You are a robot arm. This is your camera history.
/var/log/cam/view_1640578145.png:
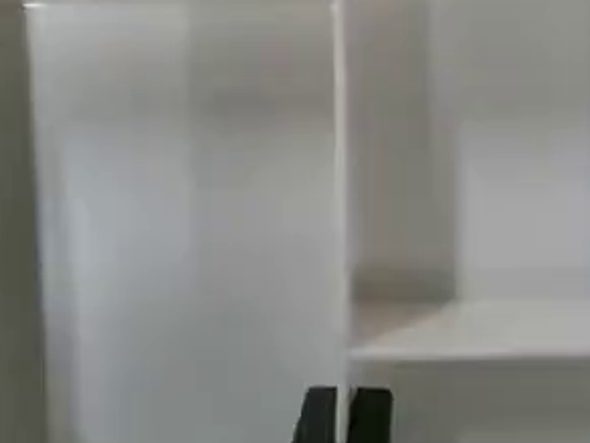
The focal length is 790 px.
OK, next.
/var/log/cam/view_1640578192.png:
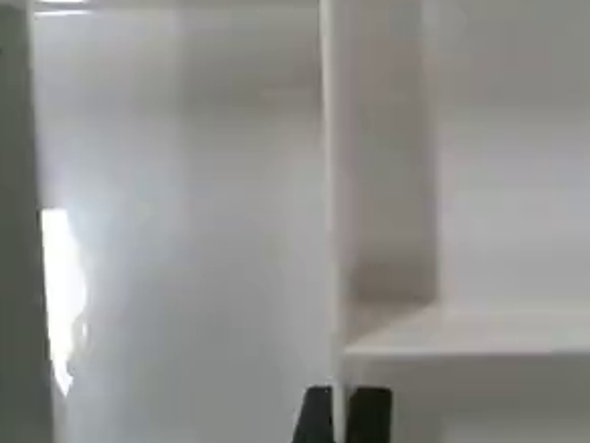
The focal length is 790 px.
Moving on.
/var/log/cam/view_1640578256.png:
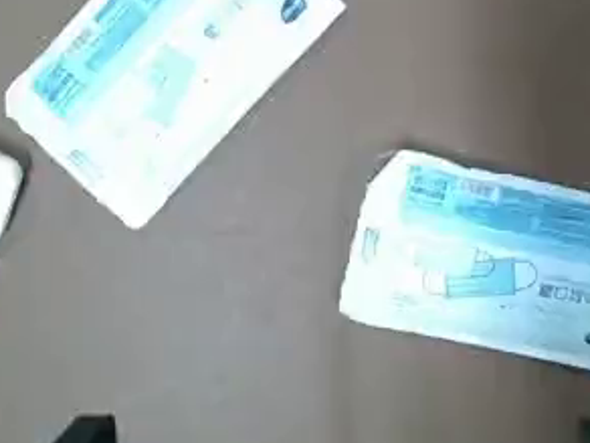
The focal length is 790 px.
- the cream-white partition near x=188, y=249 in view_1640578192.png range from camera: 17.0 centimeters
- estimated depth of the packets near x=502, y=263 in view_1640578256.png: 61.9 centimeters
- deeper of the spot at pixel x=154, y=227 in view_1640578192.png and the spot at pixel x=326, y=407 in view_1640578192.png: the spot at pixel x=154, y=227 in view_1640578192.png
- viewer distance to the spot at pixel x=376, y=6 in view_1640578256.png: 60.5 centimeters
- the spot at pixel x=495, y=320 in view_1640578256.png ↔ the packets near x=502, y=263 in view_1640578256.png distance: 4.8 centimeters
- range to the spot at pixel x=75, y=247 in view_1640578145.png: 16.8 centimeters
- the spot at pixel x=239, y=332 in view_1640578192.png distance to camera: 17.1 centimeters
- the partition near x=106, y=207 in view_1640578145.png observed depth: 16.7 centimeters
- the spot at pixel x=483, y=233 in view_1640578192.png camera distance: 16.3 centimeters
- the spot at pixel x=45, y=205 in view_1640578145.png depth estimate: 16.9 centimeters
